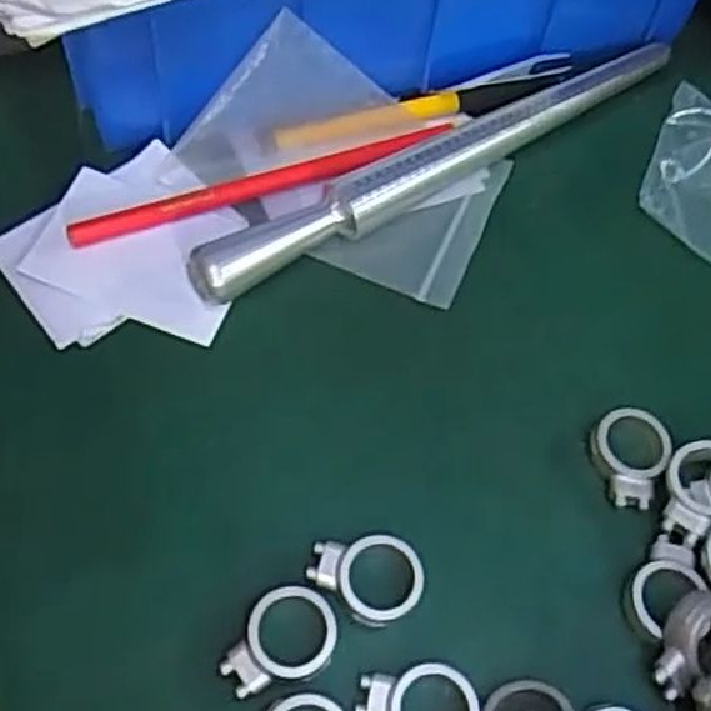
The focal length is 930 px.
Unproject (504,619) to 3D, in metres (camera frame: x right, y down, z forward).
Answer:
(0.045, 0.080, 0.290)

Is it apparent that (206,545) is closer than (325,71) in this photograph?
Yes

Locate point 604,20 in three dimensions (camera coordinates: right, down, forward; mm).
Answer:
(107, -144, 388)

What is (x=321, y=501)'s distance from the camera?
304 millimetres

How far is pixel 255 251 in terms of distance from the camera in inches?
13.06

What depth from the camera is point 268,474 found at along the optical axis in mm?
308

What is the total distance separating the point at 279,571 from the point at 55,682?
6.8 centimetres

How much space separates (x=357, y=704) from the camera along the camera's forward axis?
0.272 m

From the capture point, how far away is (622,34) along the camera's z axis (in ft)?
1.297

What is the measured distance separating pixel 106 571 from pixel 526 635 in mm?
128

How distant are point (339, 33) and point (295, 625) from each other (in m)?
0.213

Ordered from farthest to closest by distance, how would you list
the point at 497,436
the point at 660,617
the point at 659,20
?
the point at 659,20, the point at 497,436, the point at 660,617

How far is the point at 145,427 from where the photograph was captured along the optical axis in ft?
1.033

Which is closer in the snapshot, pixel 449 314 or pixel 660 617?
pixel 660 617

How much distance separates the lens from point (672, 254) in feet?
1.199

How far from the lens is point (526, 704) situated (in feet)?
0.900

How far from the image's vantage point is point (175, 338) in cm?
33.3

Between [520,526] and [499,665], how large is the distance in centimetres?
4.4

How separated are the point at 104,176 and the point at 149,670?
182mm

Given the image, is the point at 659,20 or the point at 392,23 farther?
the point at 659,20

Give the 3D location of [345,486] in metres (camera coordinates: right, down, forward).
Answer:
(-0.003, 0.042, 0.307)

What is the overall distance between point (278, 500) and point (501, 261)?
0.420ft

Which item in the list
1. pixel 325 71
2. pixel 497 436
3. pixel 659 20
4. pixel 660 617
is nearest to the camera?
pixel 660 617
